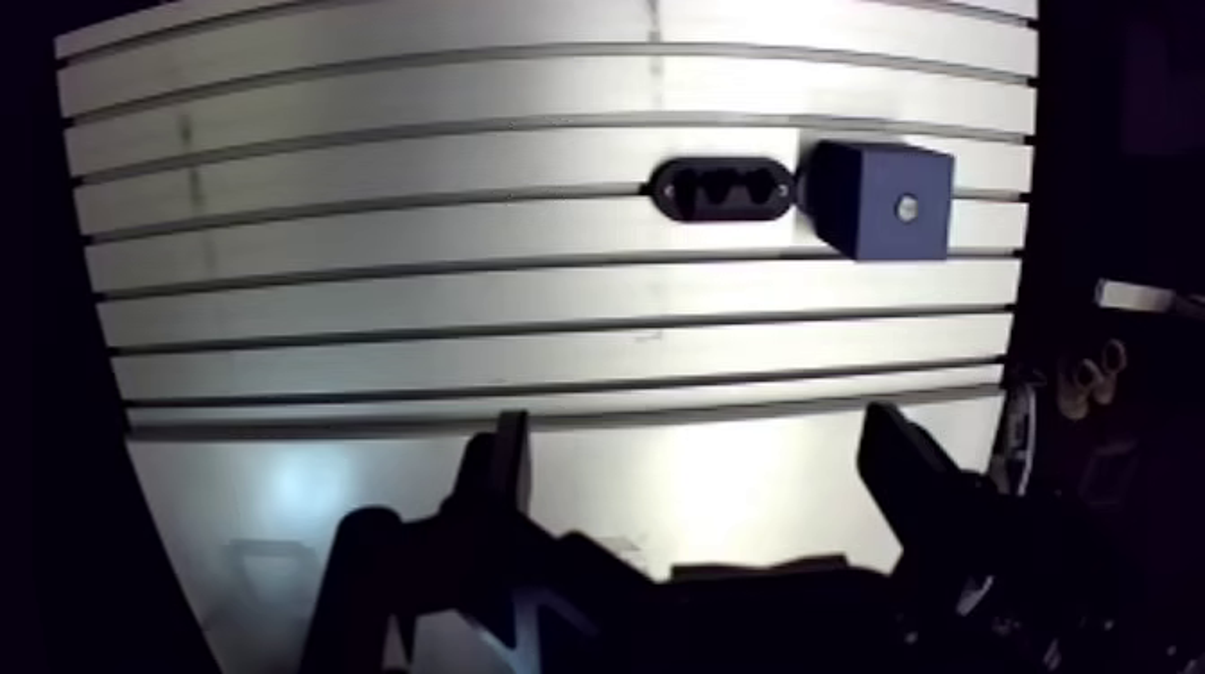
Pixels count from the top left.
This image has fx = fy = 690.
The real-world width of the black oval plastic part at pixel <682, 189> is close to 44 mm.
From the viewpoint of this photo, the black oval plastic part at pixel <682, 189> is 460 mm away.
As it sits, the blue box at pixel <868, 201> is 71 mm tall.
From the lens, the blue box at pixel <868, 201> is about 412 mm away.
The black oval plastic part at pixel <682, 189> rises 31 mm from the table.
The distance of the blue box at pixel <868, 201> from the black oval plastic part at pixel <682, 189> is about 128 mm.
